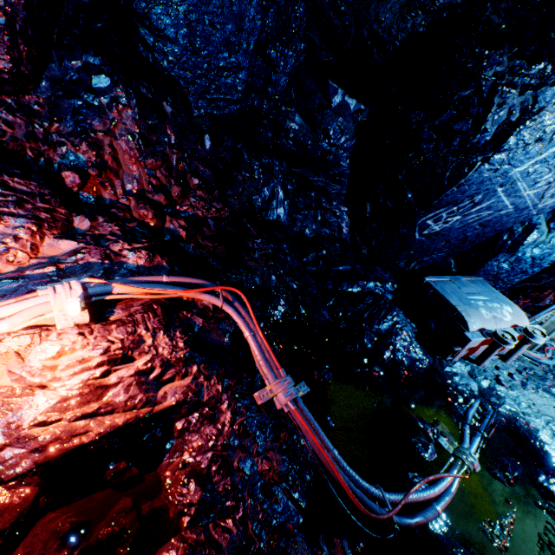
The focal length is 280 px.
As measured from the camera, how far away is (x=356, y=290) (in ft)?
14.0

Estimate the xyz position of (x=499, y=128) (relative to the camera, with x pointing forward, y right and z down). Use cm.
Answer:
(286, 229, -153)

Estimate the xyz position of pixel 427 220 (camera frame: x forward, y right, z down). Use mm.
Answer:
(4059, 2188, -831)

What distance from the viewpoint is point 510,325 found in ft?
13.5

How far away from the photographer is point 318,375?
9.86ft

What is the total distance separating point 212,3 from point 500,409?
208 inches

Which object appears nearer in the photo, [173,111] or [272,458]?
[272,458]

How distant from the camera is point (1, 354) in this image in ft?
5.75

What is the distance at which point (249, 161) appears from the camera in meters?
3.31

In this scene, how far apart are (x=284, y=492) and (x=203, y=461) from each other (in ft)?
2.04

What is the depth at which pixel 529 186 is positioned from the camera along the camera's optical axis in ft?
11.6

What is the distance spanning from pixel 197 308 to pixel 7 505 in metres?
1.60

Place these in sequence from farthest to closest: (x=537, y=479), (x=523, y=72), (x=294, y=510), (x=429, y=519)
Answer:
1. (x=537, y=479)
2. (x=523, y=72)
3. (x=429, y=519)
4. (x=294, y=510)

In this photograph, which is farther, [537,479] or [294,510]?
[537,479]

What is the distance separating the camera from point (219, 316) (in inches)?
104

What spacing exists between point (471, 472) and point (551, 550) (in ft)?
2.10

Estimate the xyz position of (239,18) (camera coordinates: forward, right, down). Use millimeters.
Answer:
(2494, -339, -2327)

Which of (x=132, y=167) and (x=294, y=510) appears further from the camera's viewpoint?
(x=132, y=167)

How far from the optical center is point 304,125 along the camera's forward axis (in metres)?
3.39

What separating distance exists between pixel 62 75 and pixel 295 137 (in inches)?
92.8

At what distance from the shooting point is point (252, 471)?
198 centimetres

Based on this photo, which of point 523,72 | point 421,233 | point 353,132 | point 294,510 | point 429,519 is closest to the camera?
point 294,510

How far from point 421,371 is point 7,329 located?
13.8ft
